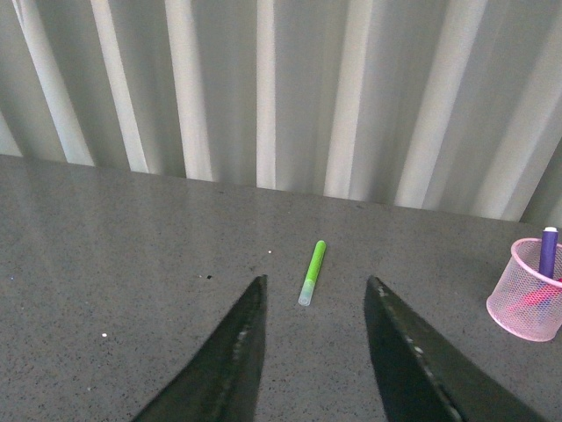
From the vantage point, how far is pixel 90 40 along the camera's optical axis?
2.132 ft

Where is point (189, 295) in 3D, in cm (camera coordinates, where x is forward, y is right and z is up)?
(46.7, -12.2, -10.6)

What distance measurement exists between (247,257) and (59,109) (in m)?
0.527

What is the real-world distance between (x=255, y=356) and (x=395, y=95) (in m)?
0.614

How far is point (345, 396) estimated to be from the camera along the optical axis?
0.355 m

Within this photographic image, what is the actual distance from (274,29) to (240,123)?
0.200 meters

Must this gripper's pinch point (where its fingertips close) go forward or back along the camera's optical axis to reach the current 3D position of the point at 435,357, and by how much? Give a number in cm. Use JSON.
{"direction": "back", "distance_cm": 3.4}

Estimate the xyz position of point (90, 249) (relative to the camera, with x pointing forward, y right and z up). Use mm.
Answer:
(544, -298, -52)

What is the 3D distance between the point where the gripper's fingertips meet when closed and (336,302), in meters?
0.382

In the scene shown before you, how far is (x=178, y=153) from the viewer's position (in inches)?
30.24

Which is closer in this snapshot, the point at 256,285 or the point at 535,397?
the point at 256,285

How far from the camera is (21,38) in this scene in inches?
25.81

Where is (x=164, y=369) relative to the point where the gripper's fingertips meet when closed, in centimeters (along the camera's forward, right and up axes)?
(27.1, -13.3, -14.3)

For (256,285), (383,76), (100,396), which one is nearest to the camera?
(256,285)

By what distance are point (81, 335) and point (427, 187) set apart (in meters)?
0.606

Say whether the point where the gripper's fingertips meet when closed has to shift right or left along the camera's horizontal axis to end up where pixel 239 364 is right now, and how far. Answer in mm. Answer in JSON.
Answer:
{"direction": "left", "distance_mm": 17}

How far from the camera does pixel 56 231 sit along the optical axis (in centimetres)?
57.9

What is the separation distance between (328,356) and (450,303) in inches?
7.77

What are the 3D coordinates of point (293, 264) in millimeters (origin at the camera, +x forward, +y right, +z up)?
(531, 20, -72)

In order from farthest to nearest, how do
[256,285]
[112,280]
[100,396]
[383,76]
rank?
[383,76] → [112,280] → [100,396] → [256,285]

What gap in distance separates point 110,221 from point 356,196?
0.462m

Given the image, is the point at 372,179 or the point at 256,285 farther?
the point at 372,179

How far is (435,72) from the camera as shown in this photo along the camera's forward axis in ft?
1.832

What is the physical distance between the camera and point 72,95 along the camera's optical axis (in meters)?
0.703

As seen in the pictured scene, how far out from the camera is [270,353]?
39.4 cm

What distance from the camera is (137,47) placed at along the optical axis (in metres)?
0.638

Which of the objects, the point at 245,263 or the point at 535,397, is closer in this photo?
the point at 535,397
